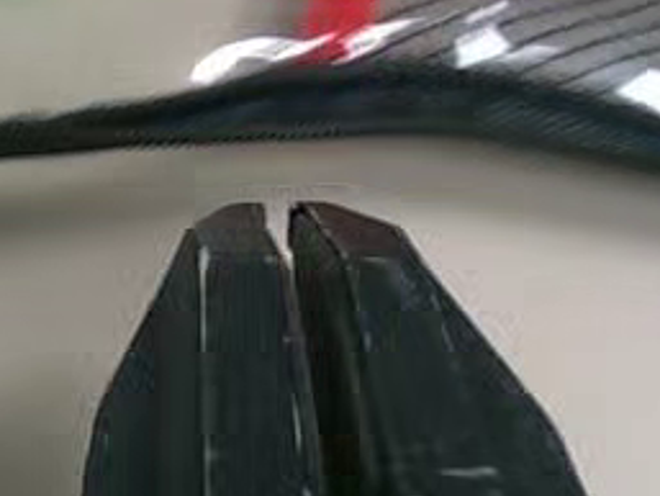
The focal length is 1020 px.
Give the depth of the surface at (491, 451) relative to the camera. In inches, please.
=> 2.7 in
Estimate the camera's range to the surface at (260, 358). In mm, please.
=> 70 mm
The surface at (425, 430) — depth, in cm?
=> 6.8 cm
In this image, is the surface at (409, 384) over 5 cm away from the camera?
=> yep
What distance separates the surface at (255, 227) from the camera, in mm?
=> 85 mm
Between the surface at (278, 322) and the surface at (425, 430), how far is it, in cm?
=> 1.3 cm
